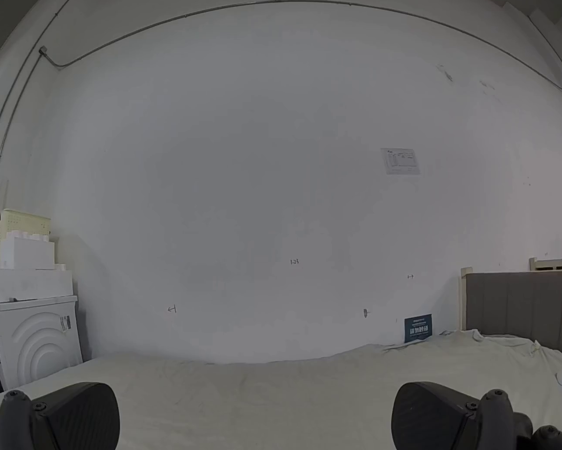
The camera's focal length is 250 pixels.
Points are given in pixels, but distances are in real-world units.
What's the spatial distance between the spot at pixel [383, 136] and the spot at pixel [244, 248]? They're about 101.9 centimeters apart.
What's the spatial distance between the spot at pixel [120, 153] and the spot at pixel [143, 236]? They're about 60.0 centimeters apart.
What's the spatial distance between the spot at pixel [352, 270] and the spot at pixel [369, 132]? They're about 79.8 centimeters apart.
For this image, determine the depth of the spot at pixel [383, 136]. About 133.2 centimeters from the camera.
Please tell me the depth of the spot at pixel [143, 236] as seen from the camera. Roughly 120.6 centimeters from the viewpoint.
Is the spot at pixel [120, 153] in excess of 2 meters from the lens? No.
